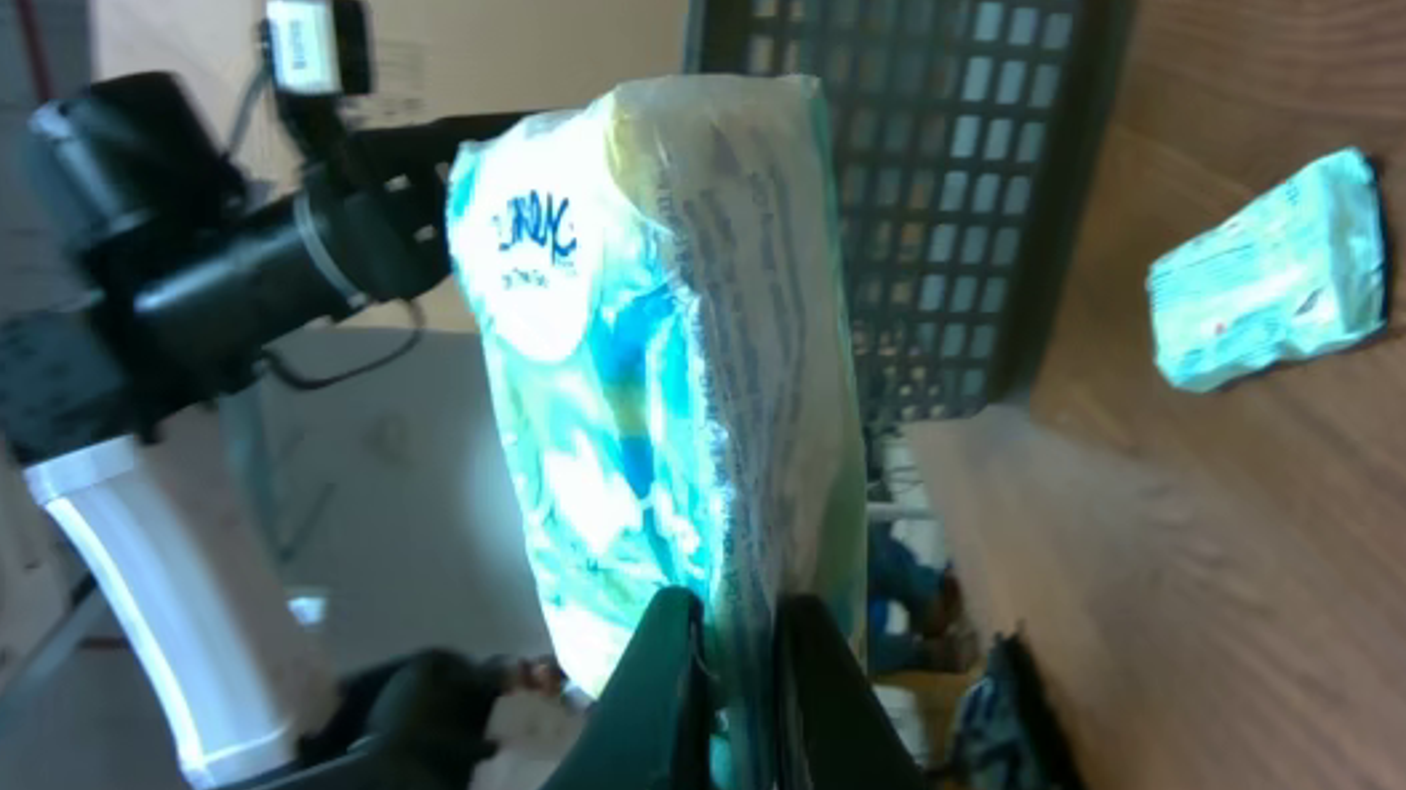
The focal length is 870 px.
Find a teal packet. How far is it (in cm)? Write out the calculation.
Position in the image: (1268, 286)
Endpoints: (1150, 309), (1382, 237)
Apparent size = √((1382 − 1150)² + (309 − 237)²) = 243 px
Real size ≈ 10.8 cm
Depth = focal length × real size / apparent size = 870 × 10.8 / 243 = 38.7 cm
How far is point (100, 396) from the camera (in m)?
0.38
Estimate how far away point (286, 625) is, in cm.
43.9
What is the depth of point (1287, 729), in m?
0.37
